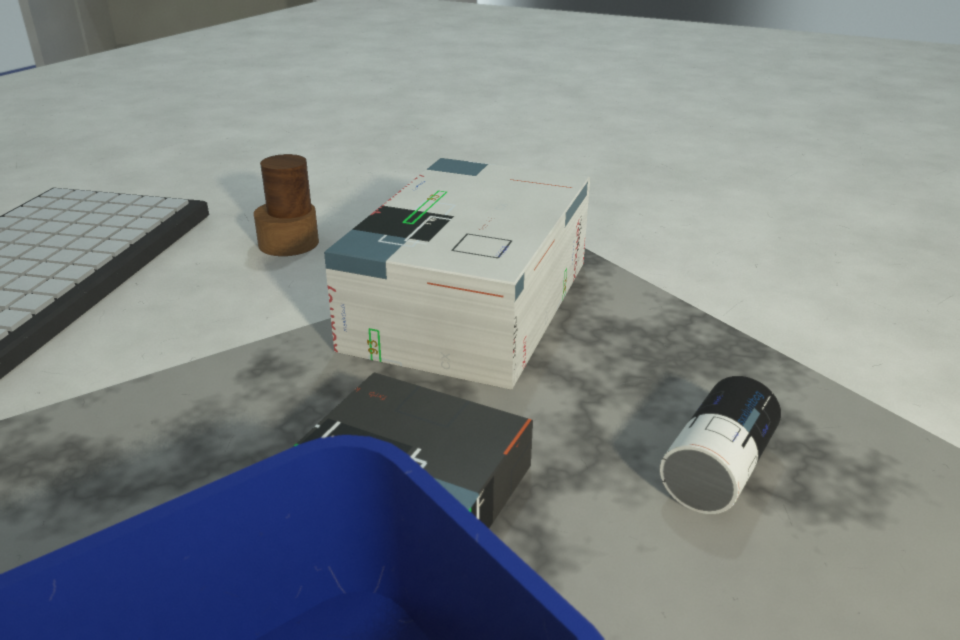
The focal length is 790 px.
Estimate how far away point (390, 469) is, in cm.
25.4
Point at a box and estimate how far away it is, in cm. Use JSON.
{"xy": [459, 270], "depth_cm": 38.7}
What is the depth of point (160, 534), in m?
0.231
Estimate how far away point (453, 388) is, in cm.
40.9
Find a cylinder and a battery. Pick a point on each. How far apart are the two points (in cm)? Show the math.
Cylinder: at (286, 186), depth ~ 52.6 cm
Battery: at (721, 445), depth ~ 32.0 cm
Gap in the image plane ~ 26.5 cm
Depth gap = 52.6 - 32.0 = 20.6 cm
Total distance = sqrt(gap in the image plane**2 + depth gap**2) = sqrt(26.5**2 + 20.6**2) = 33.6 cm
